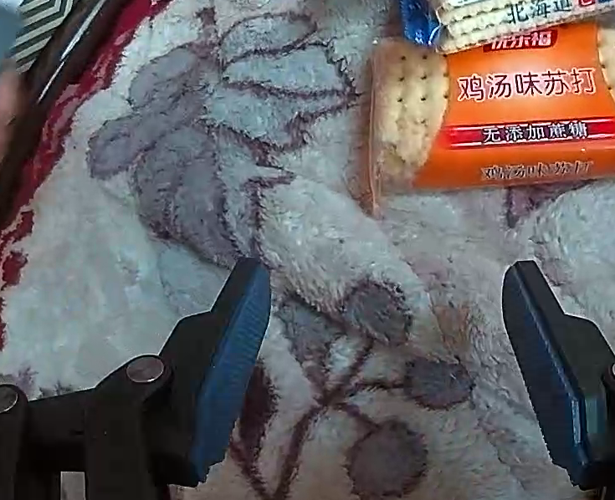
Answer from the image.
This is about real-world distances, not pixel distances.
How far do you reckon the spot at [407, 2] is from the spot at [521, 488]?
173 millimeters

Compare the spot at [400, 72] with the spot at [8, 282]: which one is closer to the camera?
the spot at [400, 72]

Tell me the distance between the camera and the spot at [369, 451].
155 millimeters

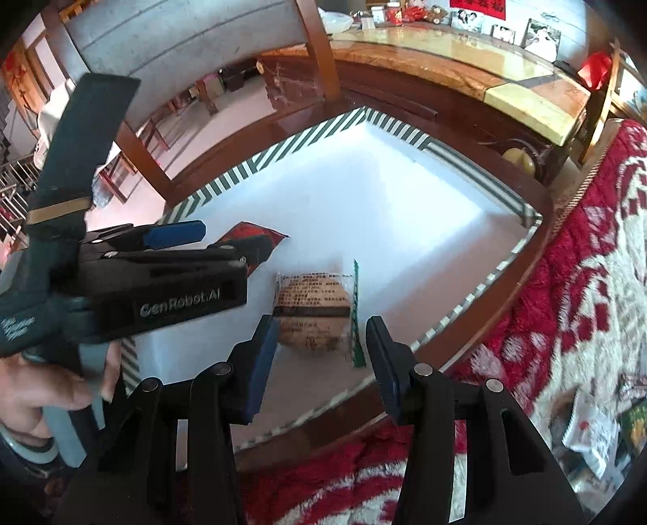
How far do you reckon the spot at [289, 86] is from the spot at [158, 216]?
896 millimeters

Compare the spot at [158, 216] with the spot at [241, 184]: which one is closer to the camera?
the spot at [241, 184]

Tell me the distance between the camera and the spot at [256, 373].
79 millimeters

